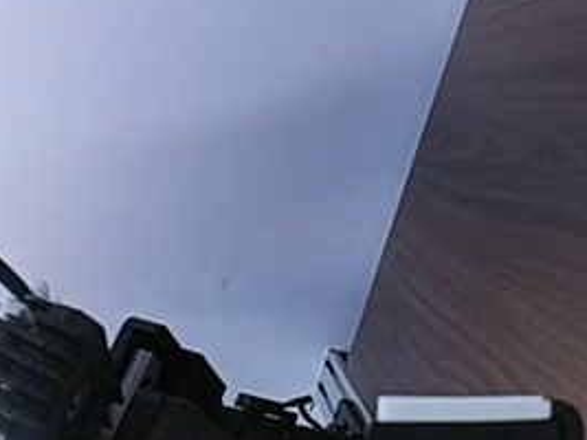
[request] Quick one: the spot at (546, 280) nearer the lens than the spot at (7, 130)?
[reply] Yep
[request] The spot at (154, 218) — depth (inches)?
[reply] 32 inches
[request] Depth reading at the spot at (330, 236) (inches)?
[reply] 33 inches
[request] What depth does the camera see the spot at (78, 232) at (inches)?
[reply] 32 inches
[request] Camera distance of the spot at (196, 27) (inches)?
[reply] 31 inches
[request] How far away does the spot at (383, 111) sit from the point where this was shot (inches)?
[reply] 32 inches
